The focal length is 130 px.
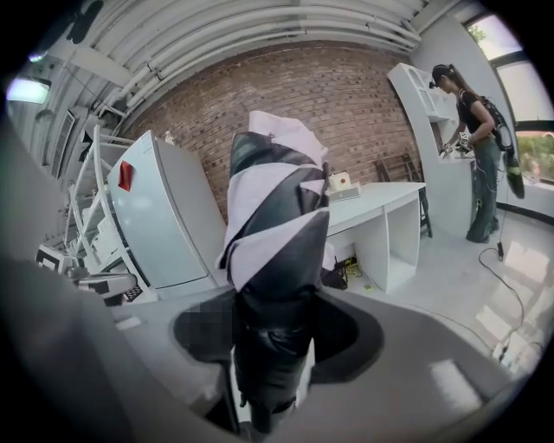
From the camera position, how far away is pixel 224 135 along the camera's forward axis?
3.175ft

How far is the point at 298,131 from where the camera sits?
0.252ft

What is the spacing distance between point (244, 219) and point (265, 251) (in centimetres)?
2.0

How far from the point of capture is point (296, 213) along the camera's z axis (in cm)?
6.6

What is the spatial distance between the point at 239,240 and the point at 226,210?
3.793 ft

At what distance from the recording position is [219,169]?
3.406 ft

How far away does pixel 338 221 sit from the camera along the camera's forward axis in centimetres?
56.3

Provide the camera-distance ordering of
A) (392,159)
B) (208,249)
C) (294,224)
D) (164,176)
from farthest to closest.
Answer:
(392,159), (208,249), (164,176), (294,224)

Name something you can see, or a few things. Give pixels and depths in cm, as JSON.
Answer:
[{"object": "umbrella", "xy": [273, 225], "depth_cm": 6.6}]

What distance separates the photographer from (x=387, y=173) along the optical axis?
941 mm

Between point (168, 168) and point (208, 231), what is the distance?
442mm

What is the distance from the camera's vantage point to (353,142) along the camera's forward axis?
0.993m

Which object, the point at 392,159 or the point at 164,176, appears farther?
the point at 392,159

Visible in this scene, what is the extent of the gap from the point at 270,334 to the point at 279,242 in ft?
0.207

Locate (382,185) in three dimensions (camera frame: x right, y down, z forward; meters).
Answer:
(0.781, -0.269, 0.822)

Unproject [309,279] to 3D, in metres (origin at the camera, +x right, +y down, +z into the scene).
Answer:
(0.017, 0.032, 0.067)

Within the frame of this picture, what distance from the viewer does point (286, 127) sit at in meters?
0.076

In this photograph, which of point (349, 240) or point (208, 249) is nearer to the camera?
point (208, 249)
